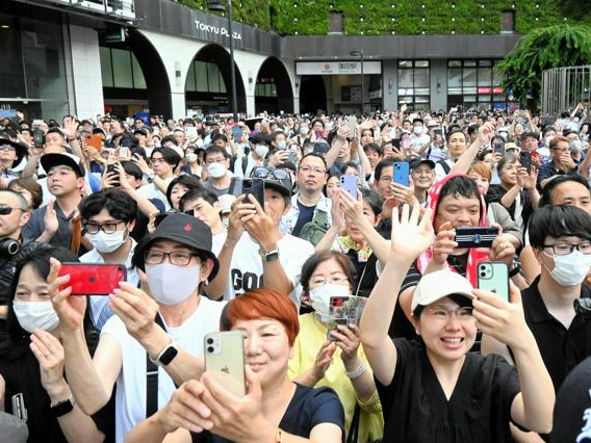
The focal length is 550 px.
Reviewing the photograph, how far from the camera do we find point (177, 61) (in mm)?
26439

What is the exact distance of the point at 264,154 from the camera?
30.9 ft

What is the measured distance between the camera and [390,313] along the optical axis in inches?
85.4

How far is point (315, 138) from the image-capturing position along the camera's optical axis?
1388 centimetres

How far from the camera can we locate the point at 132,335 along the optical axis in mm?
2007

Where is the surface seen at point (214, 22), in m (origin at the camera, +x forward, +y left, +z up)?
(28.76, 4.16, 10.30)

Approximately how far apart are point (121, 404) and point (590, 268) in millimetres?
2527

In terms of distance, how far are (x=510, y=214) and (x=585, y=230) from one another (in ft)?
10.1

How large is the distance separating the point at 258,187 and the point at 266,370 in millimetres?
1682

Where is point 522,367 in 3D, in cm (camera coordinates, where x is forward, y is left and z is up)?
(189, -78, -50)

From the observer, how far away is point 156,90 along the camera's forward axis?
27007mm

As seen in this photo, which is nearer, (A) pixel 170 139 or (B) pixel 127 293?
(B) pixel 127 293

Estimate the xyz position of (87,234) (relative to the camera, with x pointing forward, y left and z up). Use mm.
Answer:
(3925, 1457, -91)

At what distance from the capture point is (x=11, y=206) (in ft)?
13.3

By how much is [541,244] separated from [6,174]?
7.09m

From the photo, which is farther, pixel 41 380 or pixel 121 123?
pixel 121 123

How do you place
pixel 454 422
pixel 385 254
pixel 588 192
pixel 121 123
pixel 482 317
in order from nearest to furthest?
1. pixel 482 317
2. pixel 454 422
3. pixel 385 254
4. pixel 588 192
5. pixel 121 123

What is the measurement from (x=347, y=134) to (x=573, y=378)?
277 inches

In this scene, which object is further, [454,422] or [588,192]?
[588,192]

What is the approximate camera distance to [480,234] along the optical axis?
2914 millimetres

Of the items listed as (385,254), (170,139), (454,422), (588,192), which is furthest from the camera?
(170,139)

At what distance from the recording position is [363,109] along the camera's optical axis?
1904 inches

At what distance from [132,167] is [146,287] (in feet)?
11.7
